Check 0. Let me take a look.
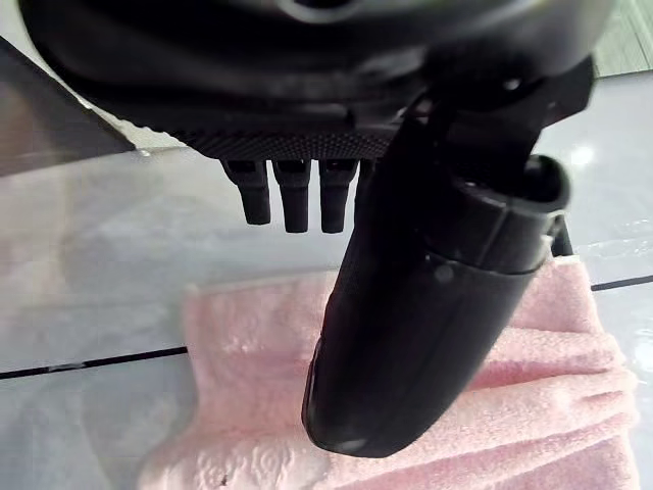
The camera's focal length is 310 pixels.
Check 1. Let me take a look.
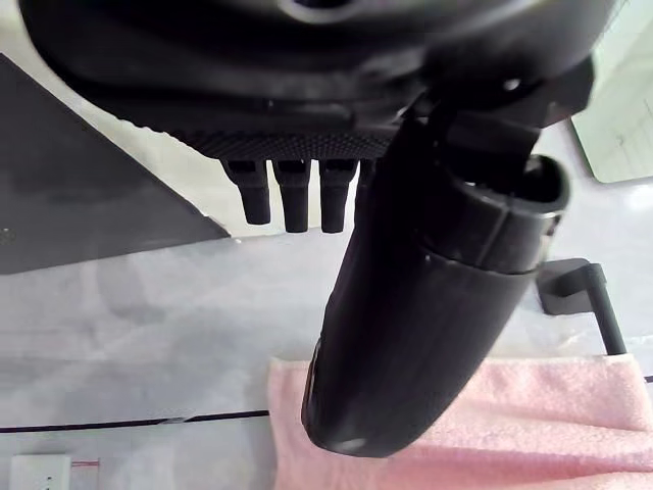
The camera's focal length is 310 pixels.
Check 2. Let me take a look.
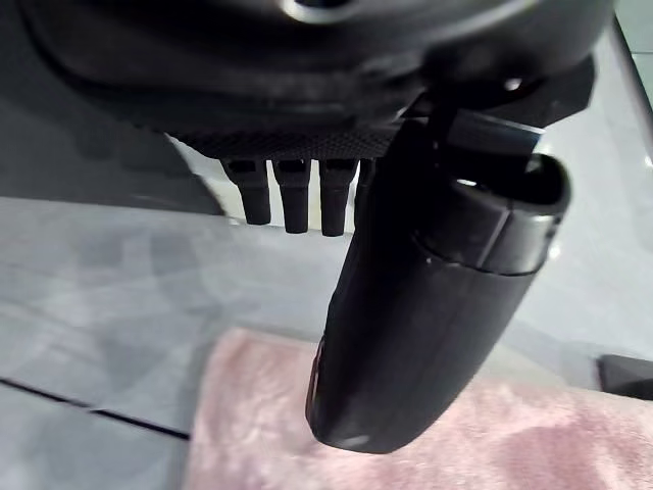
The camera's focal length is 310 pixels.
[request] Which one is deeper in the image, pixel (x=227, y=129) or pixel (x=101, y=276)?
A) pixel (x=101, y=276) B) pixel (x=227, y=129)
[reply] A)
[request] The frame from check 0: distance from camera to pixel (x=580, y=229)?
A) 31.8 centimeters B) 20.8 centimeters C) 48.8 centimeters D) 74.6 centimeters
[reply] A)
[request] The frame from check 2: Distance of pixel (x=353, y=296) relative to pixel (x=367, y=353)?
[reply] 1.2 centimeters
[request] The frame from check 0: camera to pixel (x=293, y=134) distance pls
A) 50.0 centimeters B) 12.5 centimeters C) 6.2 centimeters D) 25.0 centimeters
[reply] C)
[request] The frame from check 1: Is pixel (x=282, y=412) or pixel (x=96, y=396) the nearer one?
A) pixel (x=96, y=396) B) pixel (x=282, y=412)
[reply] B)
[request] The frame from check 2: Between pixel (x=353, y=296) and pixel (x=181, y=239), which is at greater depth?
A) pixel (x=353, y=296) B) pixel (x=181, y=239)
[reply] B)
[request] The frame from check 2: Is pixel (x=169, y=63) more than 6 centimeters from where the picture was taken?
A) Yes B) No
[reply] B)
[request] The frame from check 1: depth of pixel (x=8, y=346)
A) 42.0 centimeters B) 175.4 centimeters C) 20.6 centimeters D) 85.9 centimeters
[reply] A)
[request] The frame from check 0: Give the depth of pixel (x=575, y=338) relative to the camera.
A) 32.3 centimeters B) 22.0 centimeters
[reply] B)
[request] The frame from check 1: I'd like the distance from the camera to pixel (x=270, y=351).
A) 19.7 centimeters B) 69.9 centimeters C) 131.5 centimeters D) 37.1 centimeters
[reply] D)
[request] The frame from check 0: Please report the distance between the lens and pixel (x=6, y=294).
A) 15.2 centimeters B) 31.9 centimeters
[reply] B)
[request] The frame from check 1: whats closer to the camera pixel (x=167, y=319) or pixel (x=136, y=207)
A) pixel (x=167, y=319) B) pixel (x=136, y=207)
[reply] B)
